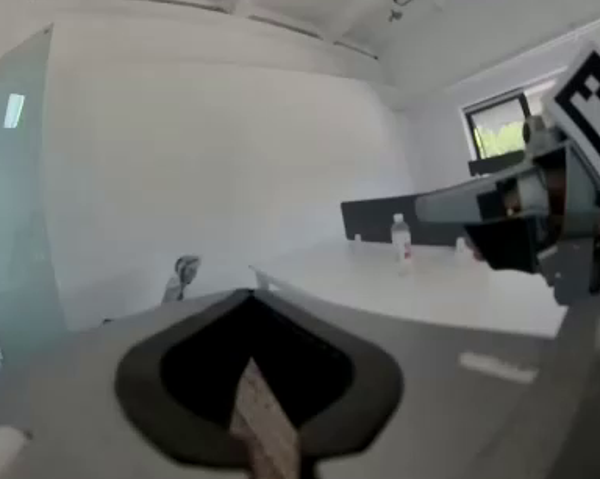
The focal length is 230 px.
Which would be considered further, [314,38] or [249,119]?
[314,38]

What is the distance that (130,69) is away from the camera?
1.202 metres

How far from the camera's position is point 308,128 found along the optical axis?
7.241 feet

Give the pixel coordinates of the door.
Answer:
(13, 217)

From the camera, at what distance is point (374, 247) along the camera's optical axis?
1.277m

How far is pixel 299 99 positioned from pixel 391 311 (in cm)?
218.6

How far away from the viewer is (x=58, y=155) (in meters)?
1.007

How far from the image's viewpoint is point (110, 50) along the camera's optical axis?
109.2 cm

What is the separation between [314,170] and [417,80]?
90.02 inches

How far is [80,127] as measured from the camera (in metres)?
1.067

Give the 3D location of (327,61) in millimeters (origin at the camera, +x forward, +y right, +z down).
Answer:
(2544, 484, -2255)

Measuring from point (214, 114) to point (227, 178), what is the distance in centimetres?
56.9

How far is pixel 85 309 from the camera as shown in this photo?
4.141 feet

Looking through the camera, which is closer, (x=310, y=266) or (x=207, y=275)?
(x=310, y=266)

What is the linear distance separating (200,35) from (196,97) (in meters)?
0.829

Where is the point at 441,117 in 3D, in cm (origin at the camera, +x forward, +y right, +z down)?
(294.9, 209.8, -156.0)

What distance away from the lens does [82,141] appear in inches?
43.09

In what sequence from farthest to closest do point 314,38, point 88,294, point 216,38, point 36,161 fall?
point 314,38 → point 216,38 → point 88,294 → point 36,161
